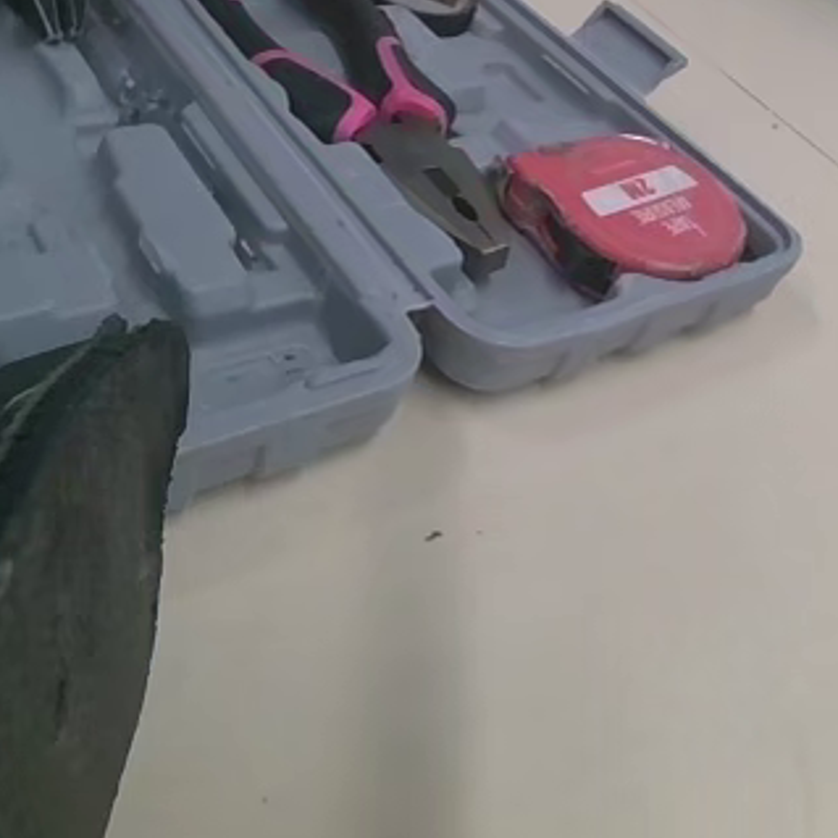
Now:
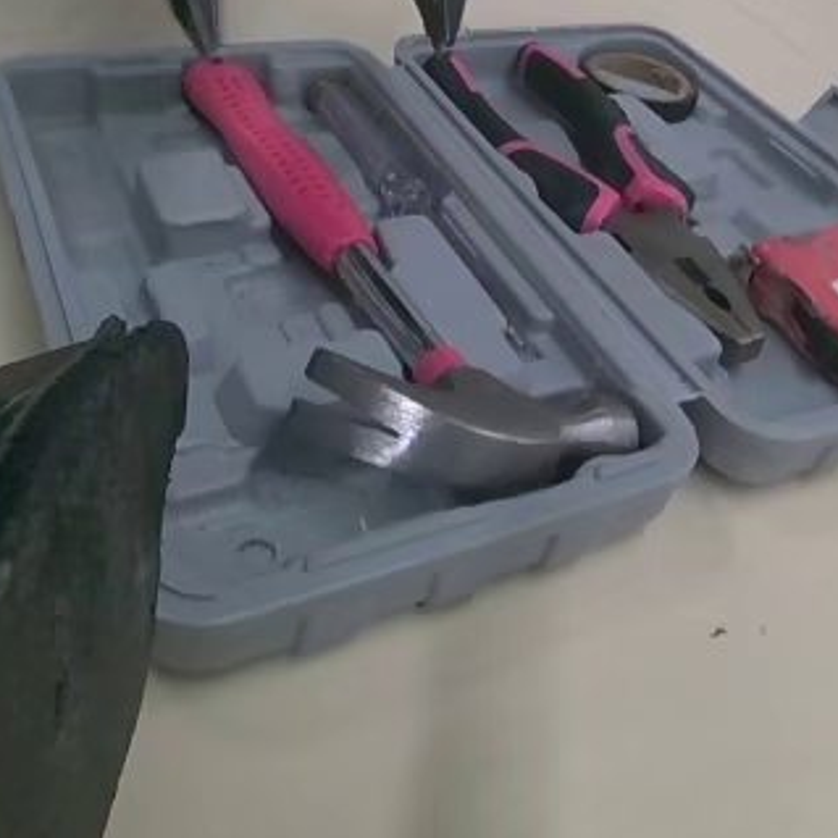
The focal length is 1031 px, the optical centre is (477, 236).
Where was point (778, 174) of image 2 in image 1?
[548, 88]
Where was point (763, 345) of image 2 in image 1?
[508, 255]
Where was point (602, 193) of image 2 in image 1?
[356, 103]
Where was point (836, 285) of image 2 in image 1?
[587, 195]
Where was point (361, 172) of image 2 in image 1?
[97, 79]
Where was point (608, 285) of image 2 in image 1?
[350, 195]
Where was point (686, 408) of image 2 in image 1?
[415, 317]
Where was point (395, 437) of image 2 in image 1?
hidden
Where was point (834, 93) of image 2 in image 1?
[606, 8]
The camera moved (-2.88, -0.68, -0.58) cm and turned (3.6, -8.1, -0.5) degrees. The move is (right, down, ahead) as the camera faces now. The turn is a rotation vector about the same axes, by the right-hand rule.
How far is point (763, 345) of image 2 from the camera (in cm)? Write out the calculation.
In image 1: (508, 255)
Lens distortion: small
With the camera's turn undone = (508, 255) rotated by (-3.6, 8.1, 0.5) degrees = (655, 322)
Shift in x = 655 − 763 = -108 px
Pixels from centre = 655 − 477 = 178 px
Depth = (focal length × move right − pixels from centre × move ahead) / shift = (1031 × (-2.88) − 178 × (-0.58)) / (-108) = (-2969.28 − (-103.24)) / (-108) = -2866.04 / (-108) = 26.5 cm
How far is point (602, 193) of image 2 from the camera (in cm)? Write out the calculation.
In image 1: (356, 103)
Lens distortion: small
With the camera's turn undone = (356, 103) rotated by (-3.6, 8.1, 0.5) degrees = (504, 169)
Shift in x = 504 − 602 = -98 px
Pixels from centre = 504 − 477 = 27 px
Depth = (focal length × move right − pixels from centre × move ahead) / shift = (1031 × (-2.88) − 27 × (-0.58)) / (-98) = (-2969.28 − (-15.66)) / (-98) = -2953.62 / (-98) = 30.1 cm
